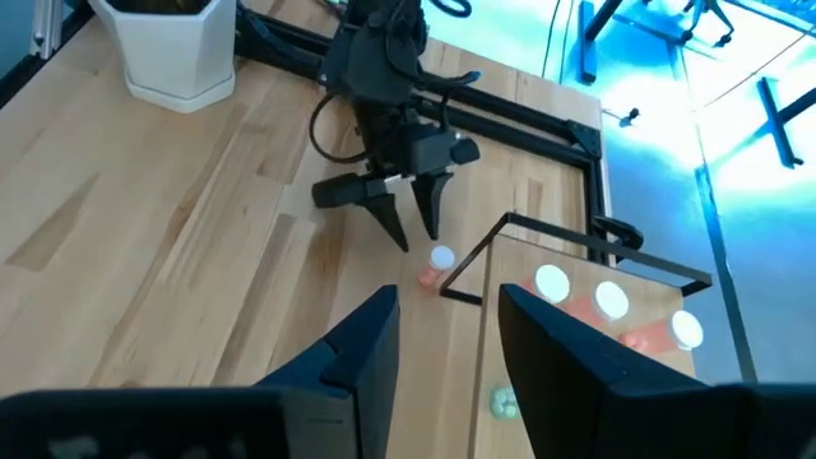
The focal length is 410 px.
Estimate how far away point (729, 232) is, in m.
2.04
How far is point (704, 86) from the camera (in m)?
2.65
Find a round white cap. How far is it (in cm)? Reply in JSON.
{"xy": [686, 329], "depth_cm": 29.9}
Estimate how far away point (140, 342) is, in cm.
38.2
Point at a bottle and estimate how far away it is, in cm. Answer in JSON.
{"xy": [599, 307], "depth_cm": 29.1}
